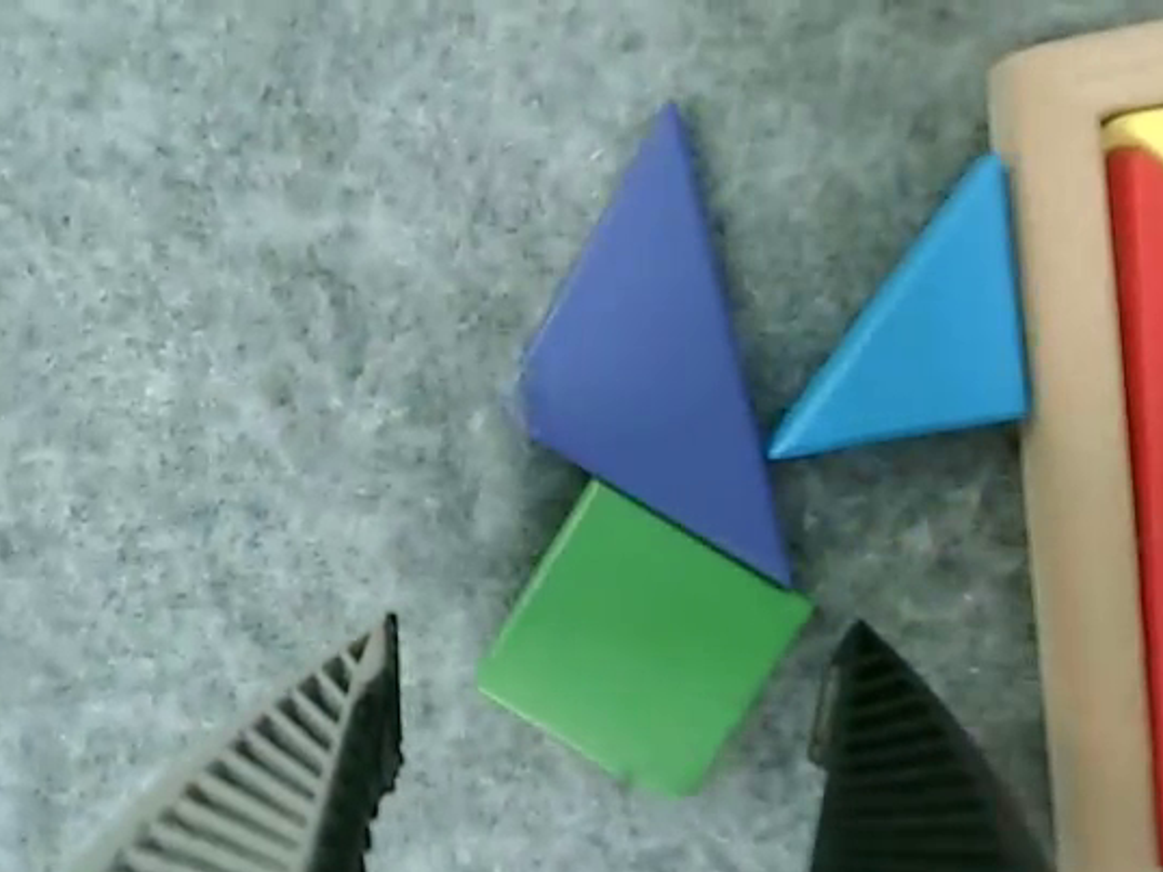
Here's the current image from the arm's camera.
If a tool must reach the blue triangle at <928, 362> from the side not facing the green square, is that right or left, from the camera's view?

right

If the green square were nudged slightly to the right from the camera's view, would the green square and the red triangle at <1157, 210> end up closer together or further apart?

closer together

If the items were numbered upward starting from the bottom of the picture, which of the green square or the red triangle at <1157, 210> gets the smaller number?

the green square

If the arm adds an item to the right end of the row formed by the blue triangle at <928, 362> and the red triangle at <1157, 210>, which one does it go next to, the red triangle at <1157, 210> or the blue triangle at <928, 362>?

the red triangle

